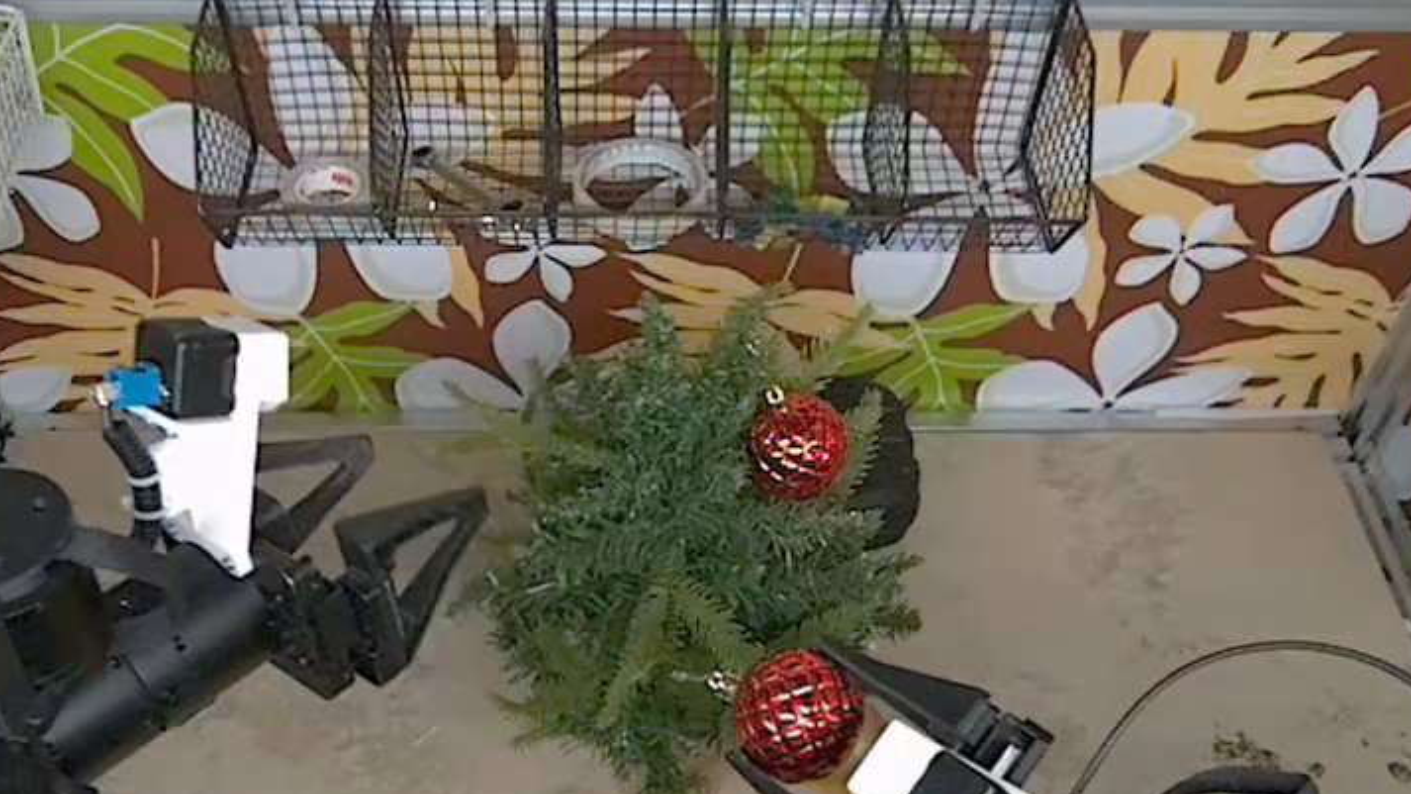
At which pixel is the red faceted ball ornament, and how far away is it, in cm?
(798, 448), 72.5 cm
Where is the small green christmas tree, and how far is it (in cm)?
(695, 470), 75.2 cm
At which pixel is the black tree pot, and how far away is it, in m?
(893, 460), 1.136 m
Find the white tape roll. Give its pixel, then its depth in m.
(628, 167), 1.005 m
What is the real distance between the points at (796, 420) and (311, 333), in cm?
59.6
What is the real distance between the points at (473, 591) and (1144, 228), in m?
0.65
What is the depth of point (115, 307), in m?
1.18
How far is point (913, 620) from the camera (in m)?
0.82
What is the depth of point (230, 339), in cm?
51.9
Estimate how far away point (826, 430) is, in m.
0.73
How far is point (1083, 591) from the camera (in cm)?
113.3
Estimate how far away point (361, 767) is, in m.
1.02
